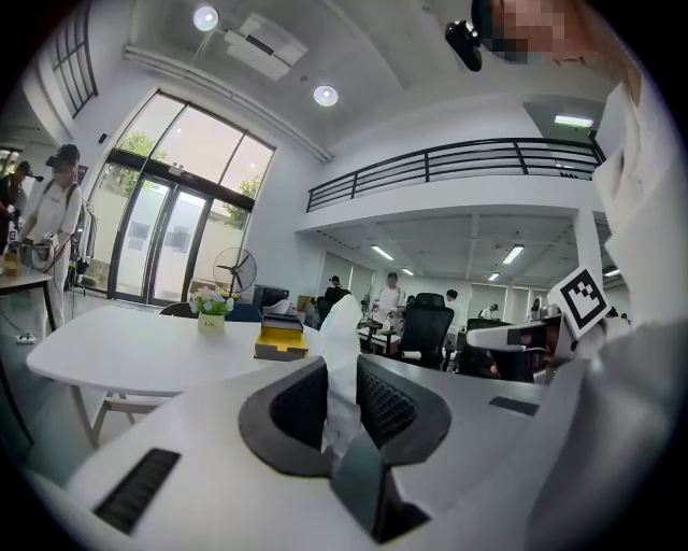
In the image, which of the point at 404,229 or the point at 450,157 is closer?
the point at 450,157

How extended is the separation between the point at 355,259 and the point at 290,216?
2.974 m

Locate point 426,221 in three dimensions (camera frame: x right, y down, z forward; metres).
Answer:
(1.623, -1.027, 2.774)

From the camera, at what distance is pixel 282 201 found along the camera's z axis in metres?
3.830

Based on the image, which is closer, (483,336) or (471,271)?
(483,336)

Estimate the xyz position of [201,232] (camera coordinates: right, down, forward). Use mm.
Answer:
(-2853, -872, 2676)

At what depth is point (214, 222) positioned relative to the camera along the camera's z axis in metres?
2.886

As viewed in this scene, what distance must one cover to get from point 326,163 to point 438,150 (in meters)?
3.302

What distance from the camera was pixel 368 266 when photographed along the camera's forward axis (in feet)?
22.185

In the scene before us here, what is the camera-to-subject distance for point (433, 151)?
7.293ft

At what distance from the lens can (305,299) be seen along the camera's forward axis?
4.514 meters

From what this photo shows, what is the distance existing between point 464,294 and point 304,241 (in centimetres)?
631.3

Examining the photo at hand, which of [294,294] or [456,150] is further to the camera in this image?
[294,294]

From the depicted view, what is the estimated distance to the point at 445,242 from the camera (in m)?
3.380

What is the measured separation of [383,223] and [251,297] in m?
3.270

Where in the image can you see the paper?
(340,354)

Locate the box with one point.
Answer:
(281, 345)

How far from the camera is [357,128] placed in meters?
3.439

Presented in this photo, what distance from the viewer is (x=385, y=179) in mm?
2876
